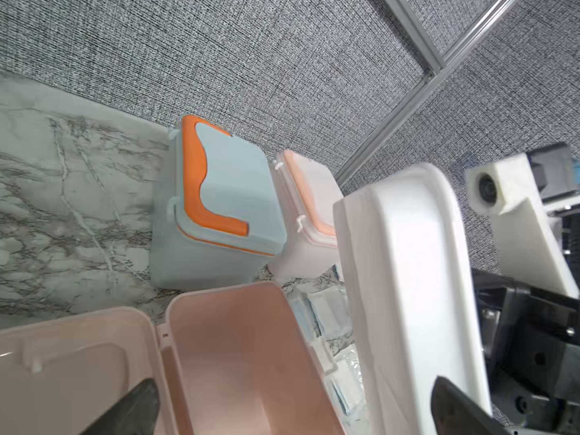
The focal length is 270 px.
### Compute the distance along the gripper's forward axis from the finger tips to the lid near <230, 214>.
~9.8 in

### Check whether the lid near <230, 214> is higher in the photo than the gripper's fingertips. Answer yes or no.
yes

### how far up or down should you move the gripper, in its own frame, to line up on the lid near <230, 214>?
1.6 in down

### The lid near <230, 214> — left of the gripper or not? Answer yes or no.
yes

